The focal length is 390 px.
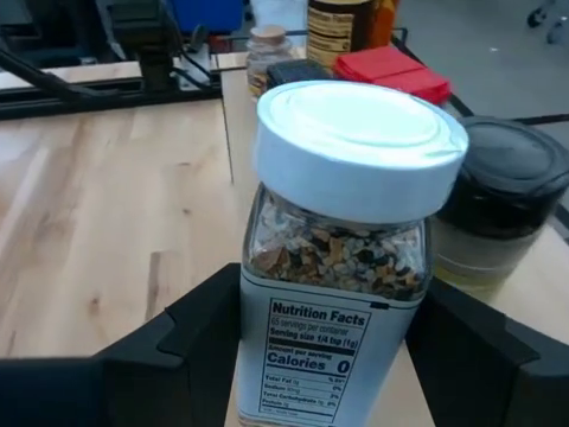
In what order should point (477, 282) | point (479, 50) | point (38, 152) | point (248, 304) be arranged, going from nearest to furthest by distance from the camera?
1. point (248, 304)
2. point (477, 282)
3. point (38, 152)
4. point (479, 50)

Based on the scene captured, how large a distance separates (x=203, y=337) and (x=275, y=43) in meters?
0.304

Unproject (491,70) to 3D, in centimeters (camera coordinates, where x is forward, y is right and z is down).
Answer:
(237.2, 128.9, -88.9)

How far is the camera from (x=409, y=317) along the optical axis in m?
0.086

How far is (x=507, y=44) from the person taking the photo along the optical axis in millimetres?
2658

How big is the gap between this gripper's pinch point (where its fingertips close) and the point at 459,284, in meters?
0.065

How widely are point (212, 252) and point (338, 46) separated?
247mm

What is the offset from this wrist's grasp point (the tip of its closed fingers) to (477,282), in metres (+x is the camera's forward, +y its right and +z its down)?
(0.032, 0.060, 0.006)

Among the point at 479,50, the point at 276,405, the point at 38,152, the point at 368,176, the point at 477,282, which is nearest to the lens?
the point at 368,176

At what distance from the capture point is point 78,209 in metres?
0.474

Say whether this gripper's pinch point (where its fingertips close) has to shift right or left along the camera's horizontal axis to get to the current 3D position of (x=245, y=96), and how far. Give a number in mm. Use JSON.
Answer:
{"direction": "left", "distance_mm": 48}

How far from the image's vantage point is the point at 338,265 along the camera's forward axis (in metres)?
0.080

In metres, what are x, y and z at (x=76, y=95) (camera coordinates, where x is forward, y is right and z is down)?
(0.624, -0.338, -0.191)

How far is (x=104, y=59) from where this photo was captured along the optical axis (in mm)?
2396

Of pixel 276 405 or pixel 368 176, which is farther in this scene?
pixel 276 405

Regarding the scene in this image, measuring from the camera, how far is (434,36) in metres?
2.796

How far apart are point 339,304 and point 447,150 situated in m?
0.039

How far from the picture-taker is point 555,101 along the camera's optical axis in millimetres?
2098

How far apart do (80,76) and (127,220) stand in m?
0.435

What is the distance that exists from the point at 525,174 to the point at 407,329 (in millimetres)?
65

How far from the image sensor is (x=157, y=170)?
528mm

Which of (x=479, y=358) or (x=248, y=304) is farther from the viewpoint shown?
(x=248, y=304)

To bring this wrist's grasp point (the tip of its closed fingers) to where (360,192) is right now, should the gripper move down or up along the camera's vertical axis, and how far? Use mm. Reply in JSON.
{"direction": "up", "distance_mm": 23}

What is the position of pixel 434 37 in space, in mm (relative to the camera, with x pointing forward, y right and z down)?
(2778, 1091, -1280)

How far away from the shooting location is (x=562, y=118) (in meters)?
1.961

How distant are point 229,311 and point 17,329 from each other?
0.375 metres

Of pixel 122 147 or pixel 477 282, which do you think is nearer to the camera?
pixel 477 282
